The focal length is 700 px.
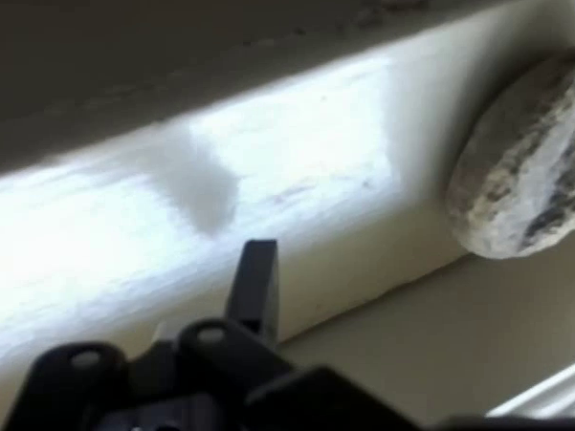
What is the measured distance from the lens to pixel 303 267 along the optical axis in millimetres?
183

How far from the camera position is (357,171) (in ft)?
0.552

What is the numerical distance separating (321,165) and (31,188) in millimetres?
62

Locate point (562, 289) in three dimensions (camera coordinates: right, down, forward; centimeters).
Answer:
(8.0, 2.1, 20.0)

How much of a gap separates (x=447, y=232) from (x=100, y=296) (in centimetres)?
9.6

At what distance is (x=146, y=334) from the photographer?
17.4 cm

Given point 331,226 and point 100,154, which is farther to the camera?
point 331,226

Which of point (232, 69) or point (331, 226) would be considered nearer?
point (232, 69)

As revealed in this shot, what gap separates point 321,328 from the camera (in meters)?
0.201

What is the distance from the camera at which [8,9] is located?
0.771ft

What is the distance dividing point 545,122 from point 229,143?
69 mm

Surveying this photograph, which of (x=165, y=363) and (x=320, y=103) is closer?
(x=165, y=363)

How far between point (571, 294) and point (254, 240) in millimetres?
101

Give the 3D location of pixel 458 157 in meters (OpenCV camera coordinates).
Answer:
(0.042, -0.014, 0.170)

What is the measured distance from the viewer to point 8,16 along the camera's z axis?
0.229 m

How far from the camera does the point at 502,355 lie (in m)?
0.188

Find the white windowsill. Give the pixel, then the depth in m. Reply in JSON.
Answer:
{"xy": [316, 163], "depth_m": 0.162}

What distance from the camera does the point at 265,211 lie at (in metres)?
0.165
